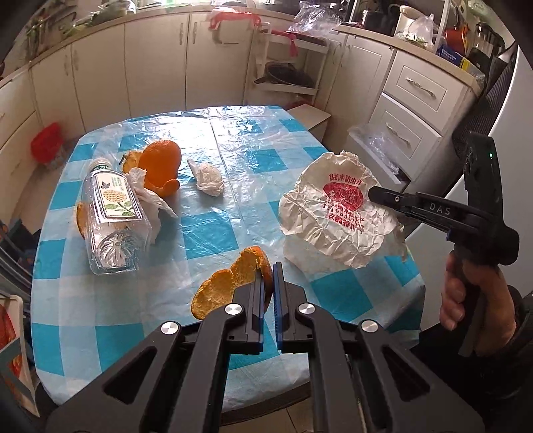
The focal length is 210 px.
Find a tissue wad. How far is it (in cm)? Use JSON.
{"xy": [208, 179], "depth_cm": 25.0}
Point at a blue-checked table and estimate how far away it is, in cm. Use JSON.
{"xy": [213, 233], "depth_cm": 21.7}
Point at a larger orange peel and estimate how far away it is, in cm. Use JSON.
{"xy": [159, 166], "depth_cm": 21.5}
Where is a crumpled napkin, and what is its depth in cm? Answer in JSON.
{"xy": [150, 197], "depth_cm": 17.9}
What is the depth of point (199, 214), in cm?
23.1
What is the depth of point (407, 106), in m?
0.55
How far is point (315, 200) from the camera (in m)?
0.21
